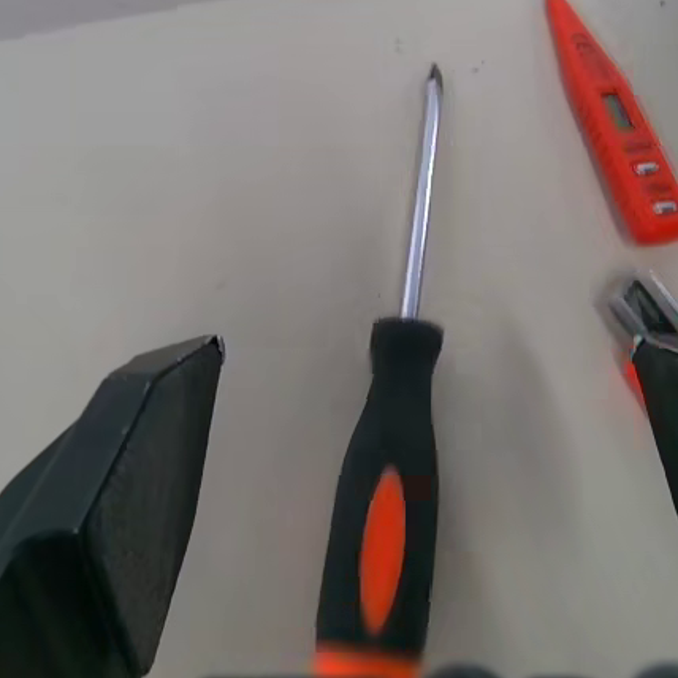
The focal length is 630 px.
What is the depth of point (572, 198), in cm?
19.7
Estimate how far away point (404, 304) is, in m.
0.17
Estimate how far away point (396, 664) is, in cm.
12.5
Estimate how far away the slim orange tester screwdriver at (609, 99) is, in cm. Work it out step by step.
True size ≈ 2.0 cm
Endpoints: (576, 115), (631, 89)
Size in the image = √((631 − 576)² + (115 − 89)²) = 61 px
Depth = focal length × true size ÷ size in the image = 630 × 2.0 ÷ 61 = 20.7 cm
